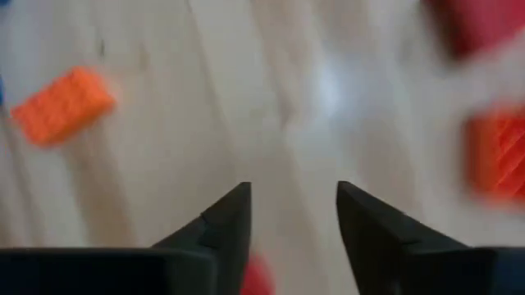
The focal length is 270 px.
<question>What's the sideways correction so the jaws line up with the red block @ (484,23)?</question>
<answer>right: 120 millimetres</answer>
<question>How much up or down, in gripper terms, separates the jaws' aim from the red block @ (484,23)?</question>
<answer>up: 71 millimetres</answer>
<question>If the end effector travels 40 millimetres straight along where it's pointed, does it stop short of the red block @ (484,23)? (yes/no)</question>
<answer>yes</answer>
